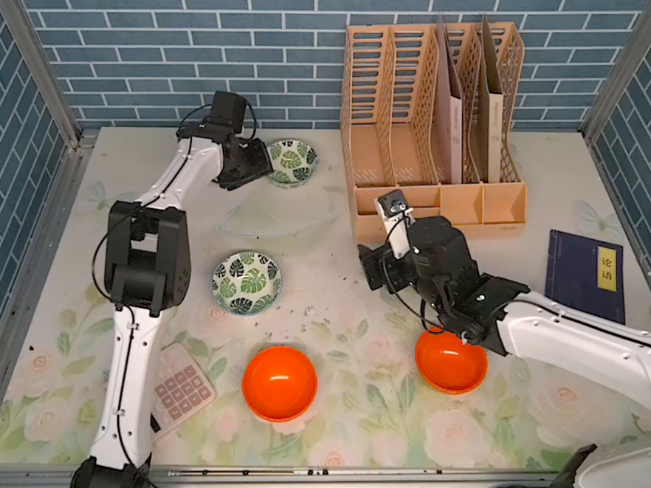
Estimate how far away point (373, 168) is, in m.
1.170
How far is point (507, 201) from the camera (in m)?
1.081
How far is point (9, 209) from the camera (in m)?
1.019
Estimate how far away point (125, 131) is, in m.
1.217
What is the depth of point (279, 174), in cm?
114.1
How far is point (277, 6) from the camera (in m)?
1.025
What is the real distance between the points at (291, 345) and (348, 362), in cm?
10.0
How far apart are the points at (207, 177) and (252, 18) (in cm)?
40.2
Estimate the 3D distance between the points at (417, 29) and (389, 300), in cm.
51.7
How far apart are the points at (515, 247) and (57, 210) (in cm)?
93.0
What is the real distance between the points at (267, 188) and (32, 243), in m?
0.488
